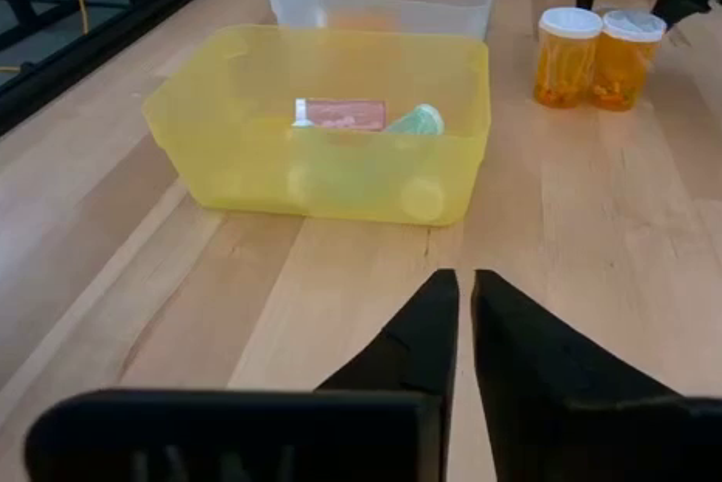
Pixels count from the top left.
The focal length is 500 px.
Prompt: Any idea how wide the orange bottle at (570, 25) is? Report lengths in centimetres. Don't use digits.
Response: four centimetres

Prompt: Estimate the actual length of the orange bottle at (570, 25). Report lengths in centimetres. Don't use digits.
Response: eight centimetres

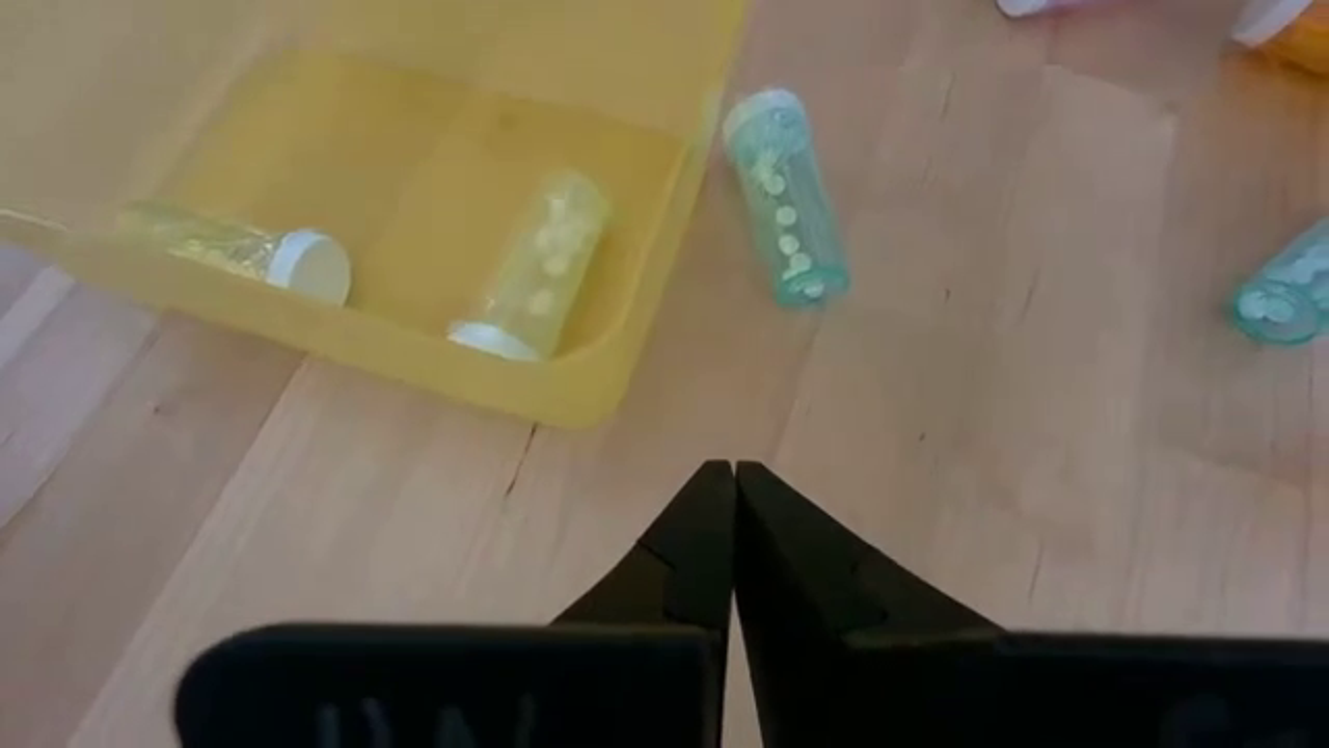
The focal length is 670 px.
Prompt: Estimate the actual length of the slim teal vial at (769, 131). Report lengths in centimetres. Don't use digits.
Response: seven centimetres

